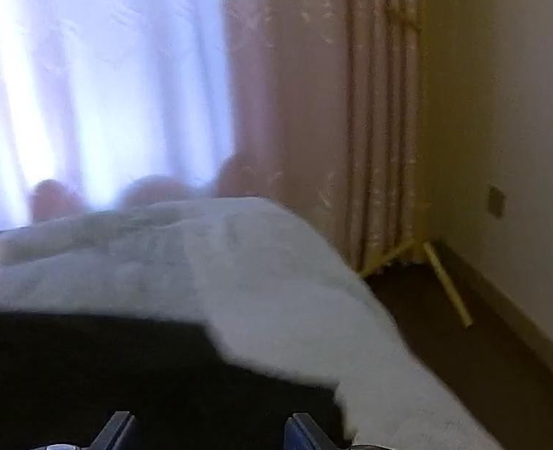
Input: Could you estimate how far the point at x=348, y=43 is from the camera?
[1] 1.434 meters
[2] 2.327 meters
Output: 1
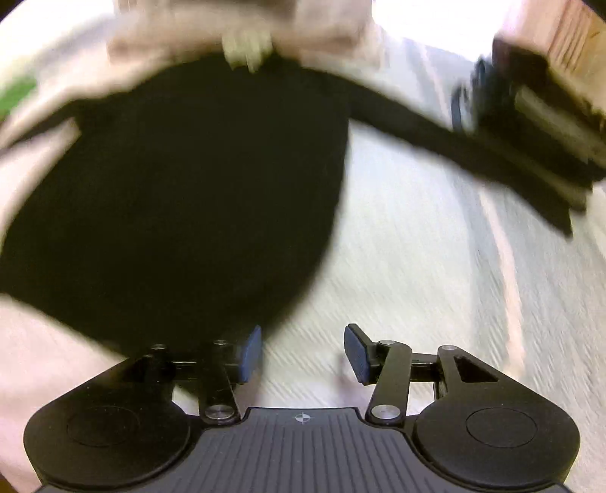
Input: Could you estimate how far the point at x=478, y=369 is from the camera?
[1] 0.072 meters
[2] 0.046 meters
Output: 1
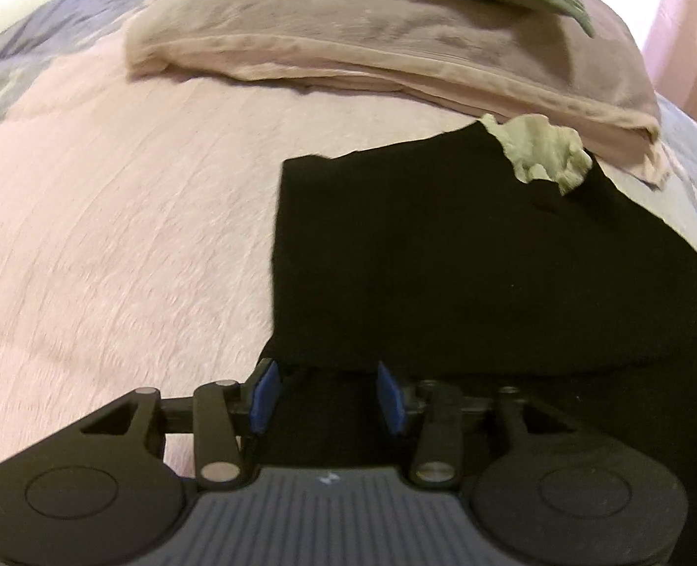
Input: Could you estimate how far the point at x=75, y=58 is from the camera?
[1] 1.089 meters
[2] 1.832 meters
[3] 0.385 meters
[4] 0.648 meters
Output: 3
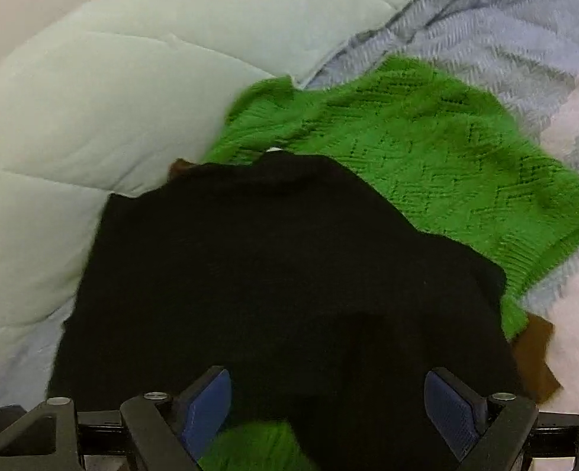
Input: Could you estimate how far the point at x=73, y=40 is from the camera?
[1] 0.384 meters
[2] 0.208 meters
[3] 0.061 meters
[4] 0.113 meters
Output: 1
